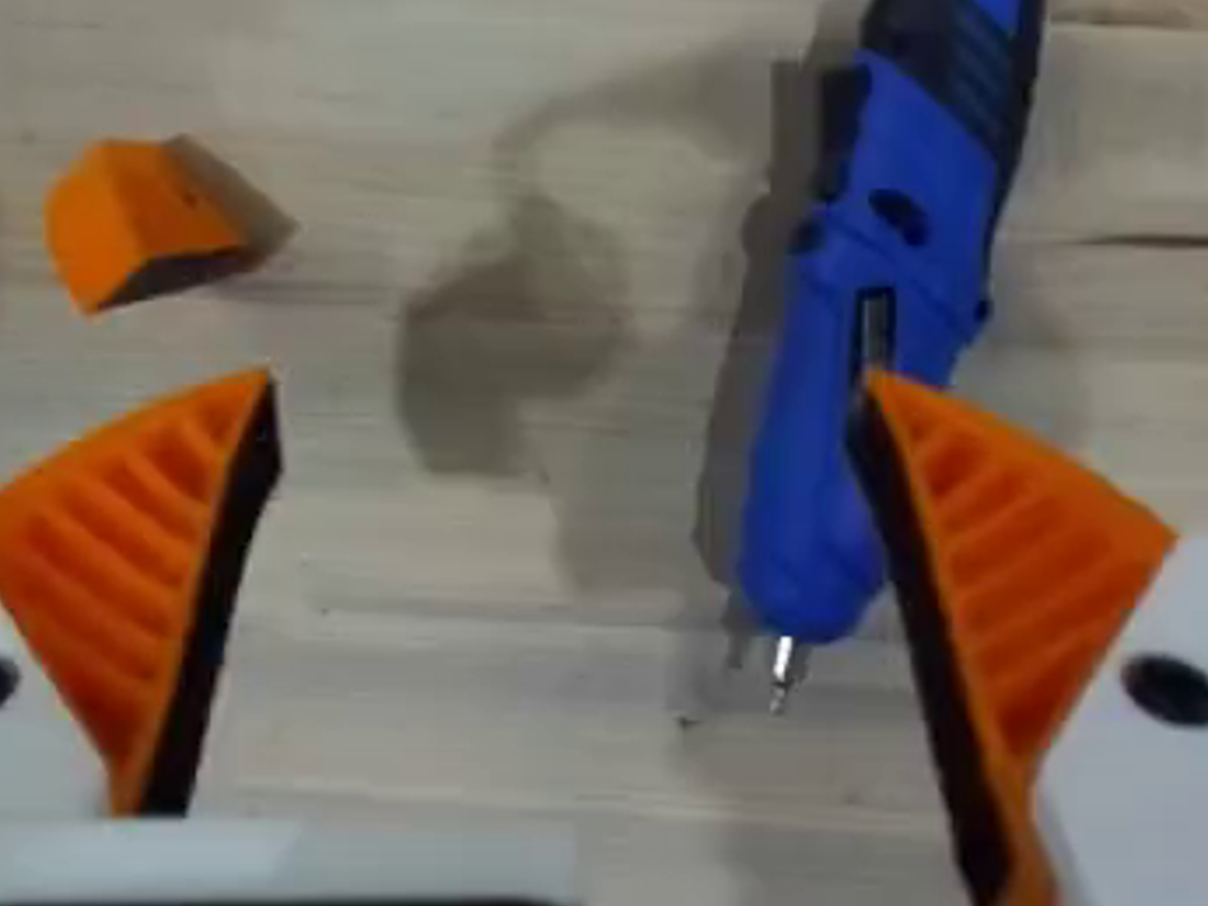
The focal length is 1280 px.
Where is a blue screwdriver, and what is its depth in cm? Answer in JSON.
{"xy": [926, 110], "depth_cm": 32.1}
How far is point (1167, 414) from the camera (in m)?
0.367
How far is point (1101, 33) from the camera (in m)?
0.355
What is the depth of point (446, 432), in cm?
37.3
